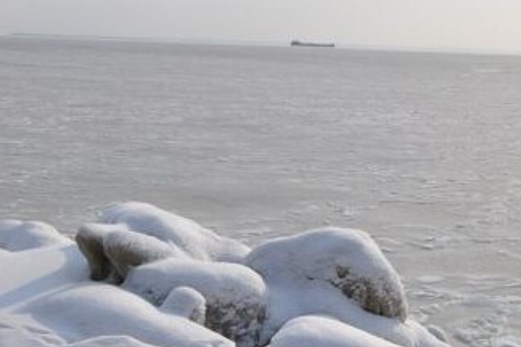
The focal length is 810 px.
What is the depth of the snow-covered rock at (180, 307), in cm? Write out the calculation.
Edge pixels: (159, 306), (205, 322)
True span ~ 33.8 cm
Span in pixels = sqrt((205 - 159)**2 + (322 - 306)**2) = 49 px
Depth = focal length * true span / span in pixels = 810 * 33.8 / 49 = 558.7 cm
